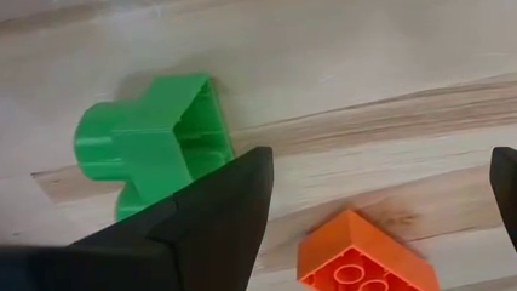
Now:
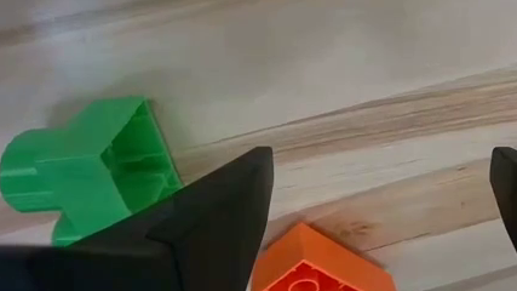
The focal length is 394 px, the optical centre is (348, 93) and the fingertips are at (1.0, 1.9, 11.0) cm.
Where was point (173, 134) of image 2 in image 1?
[232, 114]
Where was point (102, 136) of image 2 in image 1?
[170, 110]
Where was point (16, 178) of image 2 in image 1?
[92, 147]
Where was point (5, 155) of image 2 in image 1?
[80, 125]
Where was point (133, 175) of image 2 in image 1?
[190, 152]
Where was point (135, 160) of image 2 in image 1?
[193, 137]
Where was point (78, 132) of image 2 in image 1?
[148, 106]
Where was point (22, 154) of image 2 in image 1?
[95, 125]
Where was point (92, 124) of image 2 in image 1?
[160, 99]
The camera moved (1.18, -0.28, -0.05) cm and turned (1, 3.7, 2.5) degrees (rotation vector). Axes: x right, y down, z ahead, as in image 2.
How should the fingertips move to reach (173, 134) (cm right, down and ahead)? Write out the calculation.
In image 1: (232, 114)
Lens distortion: small
Without the rotation = (232, 114) rotated by (-1, -3.7, -2.5) degrees = (205, 127)
Disparity in x = 205 - 173 = 32 px
Pixels from centre = 205 - 348 = -143 px
Depth = (focal length * move right - pixels from centre * move ahead) / disparity = (394 * 1.18 - (-143) * (-0.05)) / 32 = (464.92 - 7.15) / 32 = 457.77 / 32 = 14.3 cm
Right of the camera = (x - centre x) * depth / focal length = (173 - 348) * 14.3 / 394 = -6.4 cm
Down from the camera = (y - centre y) * depth / focal length = (134 - 93) * 14.3 / 394 = 1.5 cm
Offset = (right, down, depth) - fingertips = (-6.4, 1.5, 14.3) - (1.0, 1.9, 11.0) = (-7.4, -0.4, 3.3) cm
Would closing now pinch that exact spot? no
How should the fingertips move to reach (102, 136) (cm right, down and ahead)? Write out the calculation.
In image 1: (170, 110)
Lens distortion: small
Without the rotation = (170, 110) rotated by (-1, -3.7, -2.5) degrees = (139, 126)
Disparity in x = 139 - 102 = 37 px
Pixels from centre = 139 - 348 = -209 px
Depth = (focal length * move right - pixels from centre * move ahead) / disparity = (394 * 1.18 - (-209) * (-0.05)) / 37 = (464.92 - 10.45) / 37 = 454.47 / 37 = 12.3 cm
Right of the camera = (x - centre x) * depth / focal length = (102 - 348) * 12.3 / 394 = -7.7 cm
Down from the camera = (y - centre y) * depth / focal length = (136 - 93) * 12.3 / 394 = 1.3 cm
Offset = (right, down, depth) - fingertips = (-7.7, 1.3, 12.3) - (1.0, 1.9, 11.0) = (-8.7, -0.6, 1.3) cm
Would closing now pinch that exact spot? no
